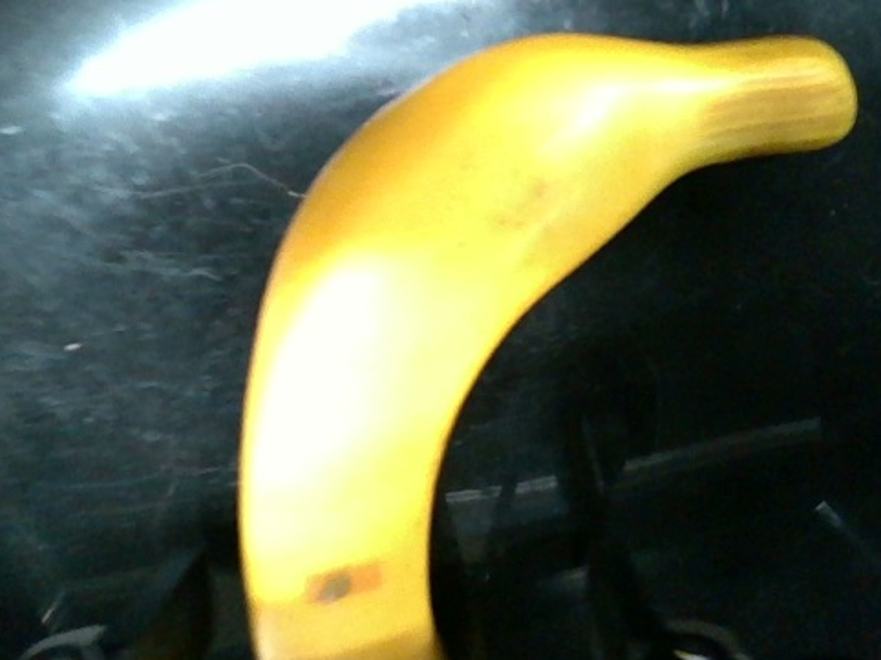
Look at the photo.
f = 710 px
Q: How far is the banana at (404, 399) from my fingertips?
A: about 7.5 centimeters
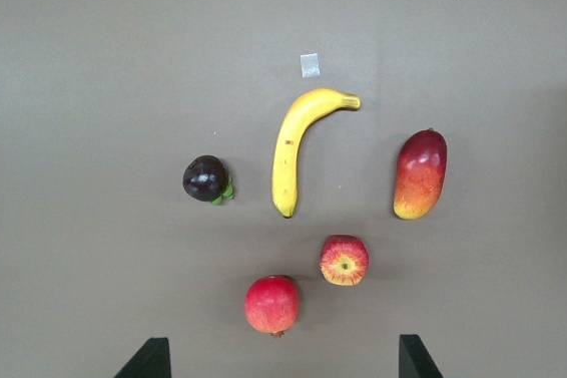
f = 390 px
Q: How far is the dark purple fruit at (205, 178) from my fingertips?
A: about 37.4 centimeters
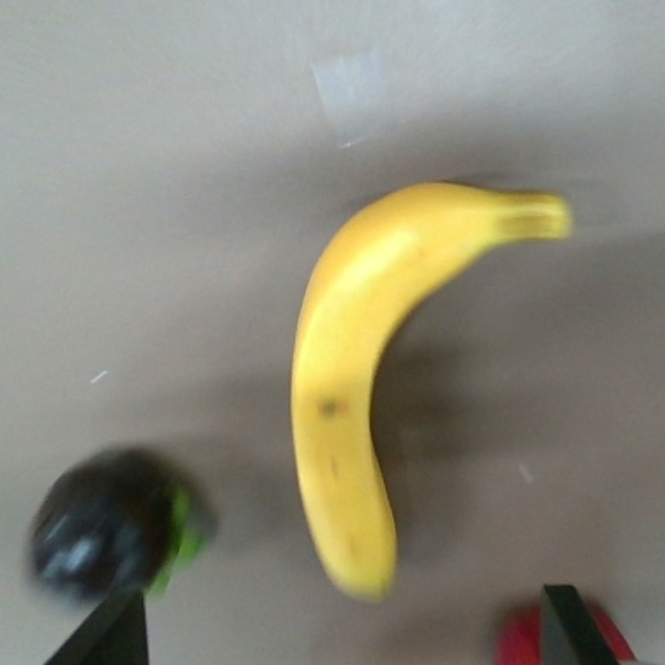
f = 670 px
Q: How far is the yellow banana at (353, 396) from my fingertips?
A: about 9.8 centimeters
